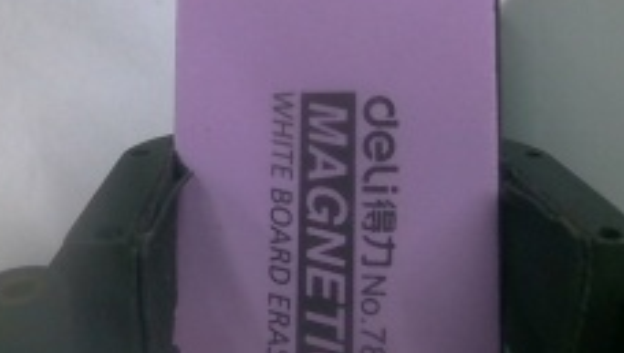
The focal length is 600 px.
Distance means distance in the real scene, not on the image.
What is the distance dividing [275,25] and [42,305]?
4.6 cm

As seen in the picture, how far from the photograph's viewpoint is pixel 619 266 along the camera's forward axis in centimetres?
6.6

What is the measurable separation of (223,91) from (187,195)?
0.015 meters

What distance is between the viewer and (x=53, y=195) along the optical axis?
154 mm

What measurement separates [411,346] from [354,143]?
0.026 meters

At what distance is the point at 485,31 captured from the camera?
0.078 meters

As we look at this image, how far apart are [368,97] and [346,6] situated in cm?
1.3

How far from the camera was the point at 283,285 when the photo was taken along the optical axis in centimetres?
7.8

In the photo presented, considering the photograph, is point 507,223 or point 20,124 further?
point 20,124

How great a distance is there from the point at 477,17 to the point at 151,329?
5.7 cm

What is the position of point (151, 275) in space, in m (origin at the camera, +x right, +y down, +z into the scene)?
(-0.019, 0.011, 0.068)

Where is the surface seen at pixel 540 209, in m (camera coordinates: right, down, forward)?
(0.027, 0.004, 0.073)

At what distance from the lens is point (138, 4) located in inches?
8.21

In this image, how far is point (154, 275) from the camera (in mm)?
70

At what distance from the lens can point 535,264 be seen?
74 mm

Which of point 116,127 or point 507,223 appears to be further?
point 116,127

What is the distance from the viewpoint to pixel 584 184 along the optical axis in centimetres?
7.8

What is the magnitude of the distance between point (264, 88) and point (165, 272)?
0.027 meters

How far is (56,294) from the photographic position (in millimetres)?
61

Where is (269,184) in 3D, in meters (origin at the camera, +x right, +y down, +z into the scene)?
(-0.006, 0.001, 0.079)
